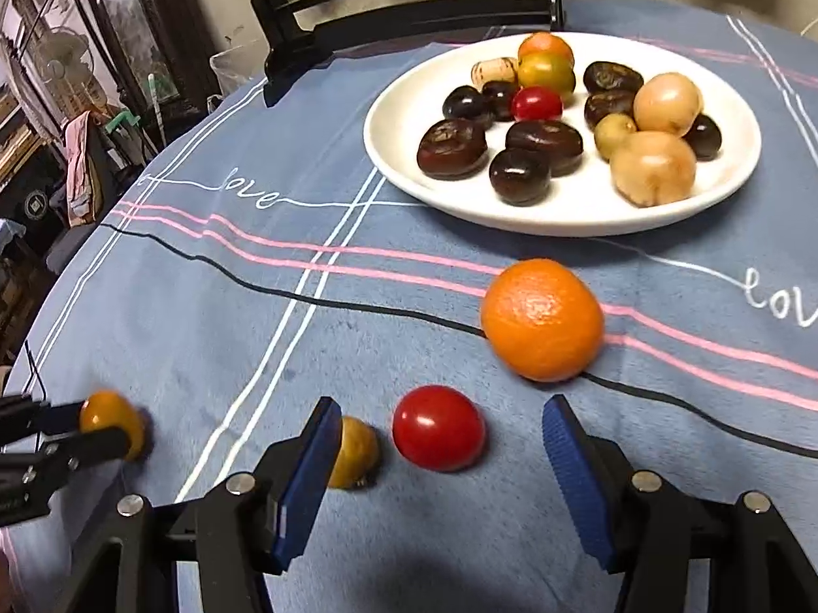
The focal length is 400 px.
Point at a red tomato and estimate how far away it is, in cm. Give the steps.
Position in the image: (436, 427)
Opposite edges: (392, 422), (484, 434)
Span in pixels = sqrt((484 - 392)^2 + (434 - 422)^2) = 93 px
Real span ≈ 3.2 cm
Depth = focal length * real span / span in pixels = 400 * 3.2 / 93 = 13.8 cm
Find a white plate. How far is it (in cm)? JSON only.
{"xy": [600, 215], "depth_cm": 14.7}
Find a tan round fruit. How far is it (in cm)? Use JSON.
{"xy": [654, 165], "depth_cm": 16.1}
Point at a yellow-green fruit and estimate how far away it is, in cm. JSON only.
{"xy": [360, 451], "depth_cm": 13.6}
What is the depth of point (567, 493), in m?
0.09
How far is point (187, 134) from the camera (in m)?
0.41
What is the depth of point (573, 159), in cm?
20.1
